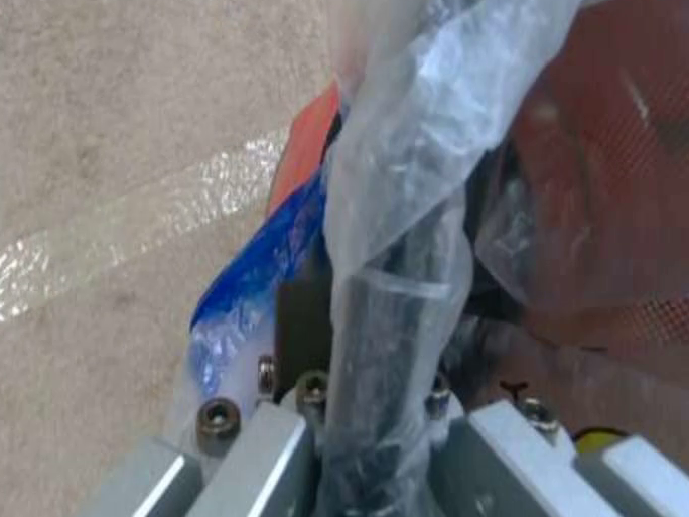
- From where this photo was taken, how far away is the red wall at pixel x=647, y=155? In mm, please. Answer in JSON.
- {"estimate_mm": 184}
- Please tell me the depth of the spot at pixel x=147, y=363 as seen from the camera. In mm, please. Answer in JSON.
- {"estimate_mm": 391}
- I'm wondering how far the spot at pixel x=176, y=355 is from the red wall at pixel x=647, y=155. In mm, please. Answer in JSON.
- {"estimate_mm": 339}
